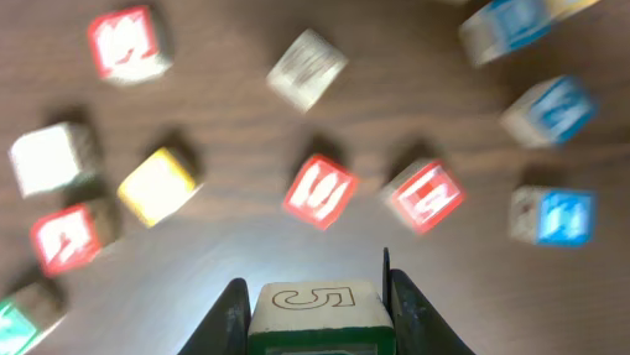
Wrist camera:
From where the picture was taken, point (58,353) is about 25.7 cm away.
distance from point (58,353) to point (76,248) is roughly 8.6 cm
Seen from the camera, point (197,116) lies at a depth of 25.5 cm.
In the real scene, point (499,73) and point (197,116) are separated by 20.1 cm, point to point.
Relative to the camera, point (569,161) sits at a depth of 27.2 cm.
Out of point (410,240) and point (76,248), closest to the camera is point (76,248).
